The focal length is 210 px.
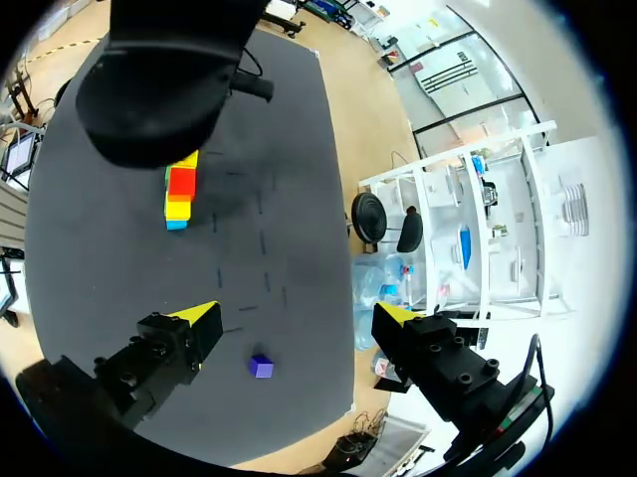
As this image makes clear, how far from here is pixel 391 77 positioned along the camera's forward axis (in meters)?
2.912

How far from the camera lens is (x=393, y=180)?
151.6 centimetres

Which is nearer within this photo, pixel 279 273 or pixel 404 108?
pixel 279 273

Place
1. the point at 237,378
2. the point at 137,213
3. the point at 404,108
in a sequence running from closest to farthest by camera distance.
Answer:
the point at 137,213 < the point at 237,378 < the point at 404,108

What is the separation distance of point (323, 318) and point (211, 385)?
10.52 inches

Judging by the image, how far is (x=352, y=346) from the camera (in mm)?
461

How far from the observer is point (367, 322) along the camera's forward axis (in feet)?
3.562

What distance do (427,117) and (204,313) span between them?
12.353 feet

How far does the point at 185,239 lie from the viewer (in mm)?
285

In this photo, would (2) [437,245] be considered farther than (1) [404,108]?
No

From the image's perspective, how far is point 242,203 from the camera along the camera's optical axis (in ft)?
1.144

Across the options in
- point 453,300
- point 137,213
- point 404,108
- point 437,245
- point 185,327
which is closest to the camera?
point 185,327

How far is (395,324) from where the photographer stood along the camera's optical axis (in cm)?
8.3

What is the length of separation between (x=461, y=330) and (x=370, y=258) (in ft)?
3.243

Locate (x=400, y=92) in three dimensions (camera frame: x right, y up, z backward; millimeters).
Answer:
(1733, 2508, -2898)

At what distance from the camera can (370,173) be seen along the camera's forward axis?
1879 mm

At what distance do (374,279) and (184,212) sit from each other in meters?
1.131

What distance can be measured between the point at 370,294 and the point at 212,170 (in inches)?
41.33

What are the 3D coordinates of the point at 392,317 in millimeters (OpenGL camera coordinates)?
(41, -40, -87)

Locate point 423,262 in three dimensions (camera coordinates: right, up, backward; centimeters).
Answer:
(92.0, -24.4, -143.3)

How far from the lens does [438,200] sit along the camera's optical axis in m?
1.214

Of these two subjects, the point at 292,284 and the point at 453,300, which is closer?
the point at 292,284

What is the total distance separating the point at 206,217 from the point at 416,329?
0.319 m
